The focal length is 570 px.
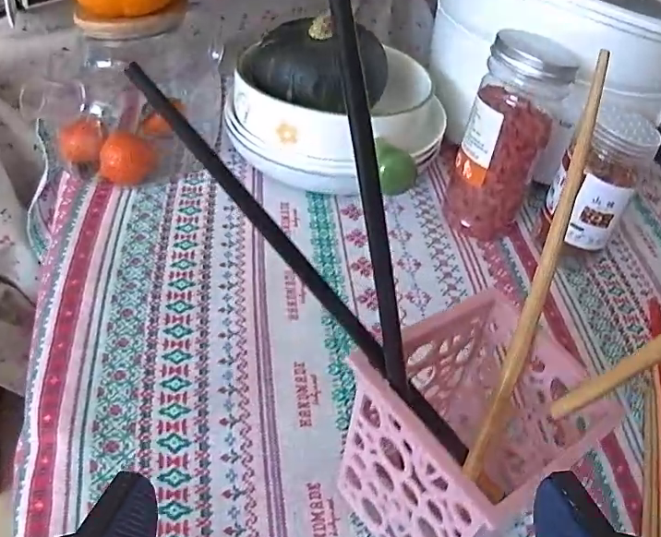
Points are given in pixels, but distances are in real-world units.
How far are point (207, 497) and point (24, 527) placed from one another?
0.093m

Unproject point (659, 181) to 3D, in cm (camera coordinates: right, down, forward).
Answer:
(35.0, -10.2, 53.1)

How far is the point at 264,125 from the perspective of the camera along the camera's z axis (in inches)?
15.14

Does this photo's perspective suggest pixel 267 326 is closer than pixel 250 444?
No

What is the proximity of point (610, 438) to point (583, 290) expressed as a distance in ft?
0.421

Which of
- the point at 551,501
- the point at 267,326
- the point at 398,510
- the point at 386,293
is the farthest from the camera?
the point at 267,326

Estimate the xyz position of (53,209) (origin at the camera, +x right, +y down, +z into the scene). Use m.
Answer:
(-0.228, -0.052, 0.426)

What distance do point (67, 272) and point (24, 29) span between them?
0.252m

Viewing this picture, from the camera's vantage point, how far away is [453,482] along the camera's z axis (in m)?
0.162

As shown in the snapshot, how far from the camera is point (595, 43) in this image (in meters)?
0.363

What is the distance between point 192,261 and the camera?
35.8 centimetres

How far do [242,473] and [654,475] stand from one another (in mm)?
232

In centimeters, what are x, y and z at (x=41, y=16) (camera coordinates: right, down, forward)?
(-25.4, -22.9, 41.9)

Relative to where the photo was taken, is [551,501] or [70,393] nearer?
[551,501]

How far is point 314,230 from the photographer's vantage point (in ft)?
1.293

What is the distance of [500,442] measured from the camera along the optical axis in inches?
9.72

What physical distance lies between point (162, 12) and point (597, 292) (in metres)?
0.371

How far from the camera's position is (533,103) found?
0.341 metres

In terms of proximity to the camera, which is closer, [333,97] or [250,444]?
[250,444]

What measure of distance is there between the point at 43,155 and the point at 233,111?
18.5 centimetres

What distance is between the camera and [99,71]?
14.03 inches

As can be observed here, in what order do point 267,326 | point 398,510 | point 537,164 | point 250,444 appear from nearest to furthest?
point 398,510
point 250,444
point 267,326
point 537,164

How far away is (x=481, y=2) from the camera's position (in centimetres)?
39.9
